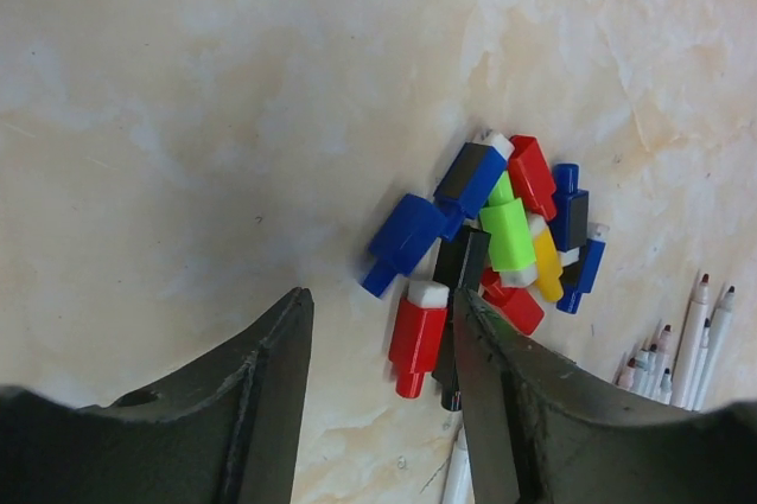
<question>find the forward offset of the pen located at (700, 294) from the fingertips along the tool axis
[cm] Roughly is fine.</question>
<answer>~8 cm</answer>
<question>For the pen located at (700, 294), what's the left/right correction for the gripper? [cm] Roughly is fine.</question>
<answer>right: 18 cm</answer>
